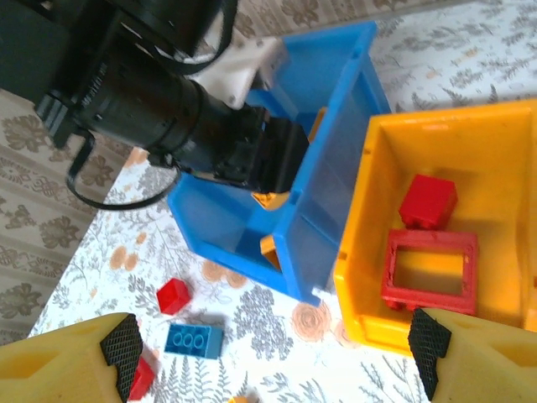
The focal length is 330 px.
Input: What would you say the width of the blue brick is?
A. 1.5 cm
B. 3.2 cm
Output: B
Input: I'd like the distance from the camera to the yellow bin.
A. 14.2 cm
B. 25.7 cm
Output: B
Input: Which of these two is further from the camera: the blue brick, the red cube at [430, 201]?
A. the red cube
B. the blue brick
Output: B
